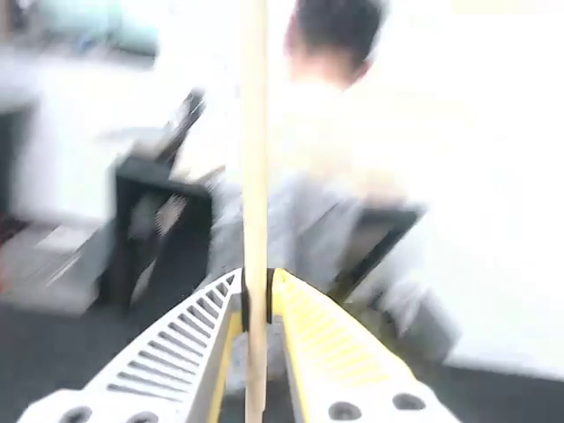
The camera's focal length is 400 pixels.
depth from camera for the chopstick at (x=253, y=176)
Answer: 0.11 metres
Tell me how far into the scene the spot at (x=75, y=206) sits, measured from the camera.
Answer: 1.96 metres
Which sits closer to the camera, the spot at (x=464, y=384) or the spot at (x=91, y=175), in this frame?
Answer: the spot at (x=464, y=384)
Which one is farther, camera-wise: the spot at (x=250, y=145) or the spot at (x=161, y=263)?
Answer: the spot at (x=161, y=263)
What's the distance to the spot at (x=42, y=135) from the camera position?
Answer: 1.84 metres
